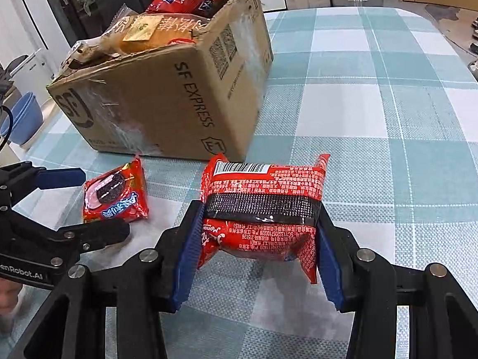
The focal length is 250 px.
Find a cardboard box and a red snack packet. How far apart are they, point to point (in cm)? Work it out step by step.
Cardboard box: pixel (185, 99), depth: about 15.6 cm
Red snack packet: pixel (261, 210), depth: about 10.1 cm
Gap across the image: about 7.2 cm
Depth gap = 15.6 - 10.1 = 5.5 cm
Total distance = sqrt(gap across the image^2 + depth gap^2) = sqrt(7.2^2 + 5.5^2) = 9.1 cm
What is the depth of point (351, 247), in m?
0.079
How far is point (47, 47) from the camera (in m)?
2.043
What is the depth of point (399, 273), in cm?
6.5
